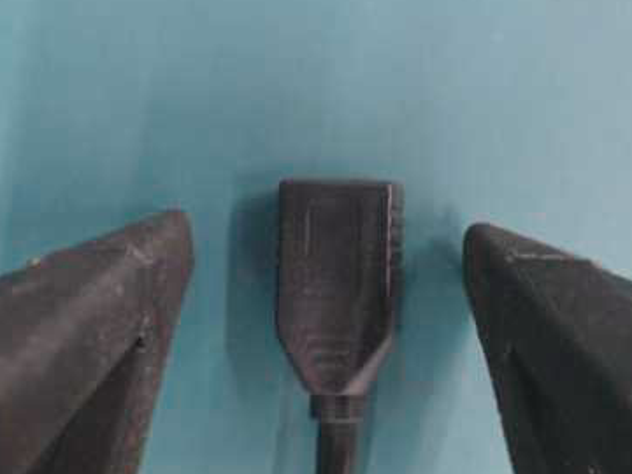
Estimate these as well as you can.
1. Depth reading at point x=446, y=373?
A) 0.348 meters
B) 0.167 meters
B)
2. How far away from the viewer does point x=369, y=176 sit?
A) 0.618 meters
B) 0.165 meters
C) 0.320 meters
B)
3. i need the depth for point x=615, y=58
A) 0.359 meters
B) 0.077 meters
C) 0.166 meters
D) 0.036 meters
C)
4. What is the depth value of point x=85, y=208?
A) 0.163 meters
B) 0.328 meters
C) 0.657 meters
A)
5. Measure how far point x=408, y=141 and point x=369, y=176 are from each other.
0.008 meters
